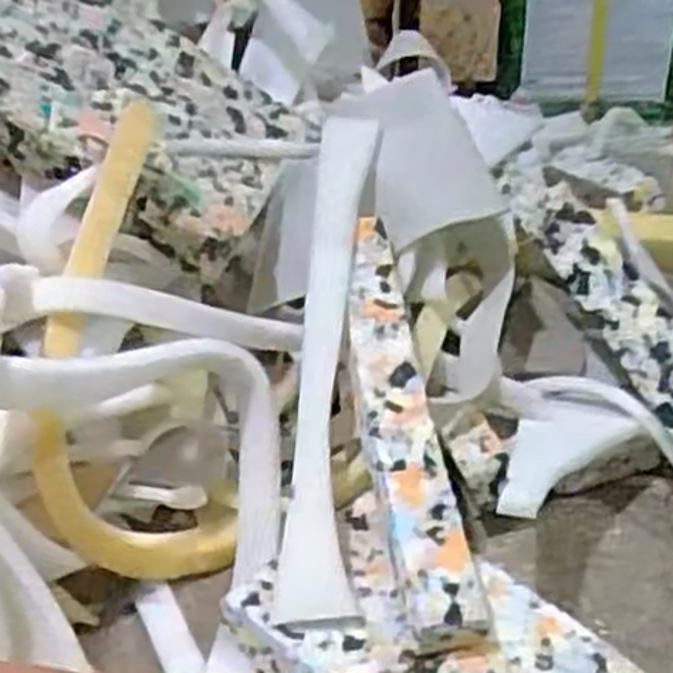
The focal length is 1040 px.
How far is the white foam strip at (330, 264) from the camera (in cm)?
71.5
